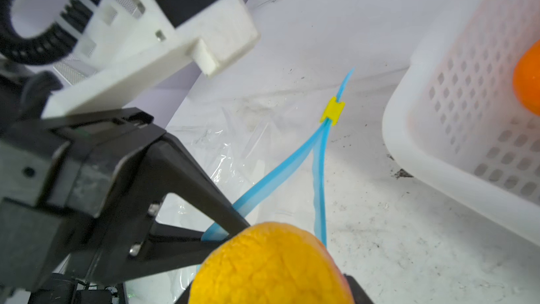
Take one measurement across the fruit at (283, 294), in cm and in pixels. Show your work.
True span ~ 4.9 cm
Edges: (190, 294), (351, 294)
Apparent span = 351 - 190 = 161 px
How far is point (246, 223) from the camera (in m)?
0.132
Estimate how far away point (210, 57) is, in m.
0.096
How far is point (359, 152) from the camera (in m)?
0.254
